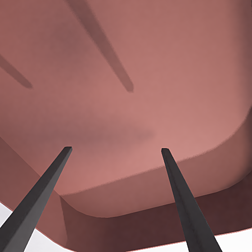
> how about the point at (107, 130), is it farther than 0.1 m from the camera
yes
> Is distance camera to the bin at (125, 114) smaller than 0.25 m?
yes
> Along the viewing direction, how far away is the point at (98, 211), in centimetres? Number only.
25.6
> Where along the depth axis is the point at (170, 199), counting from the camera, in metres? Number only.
0.236
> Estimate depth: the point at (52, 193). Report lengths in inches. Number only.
8.9
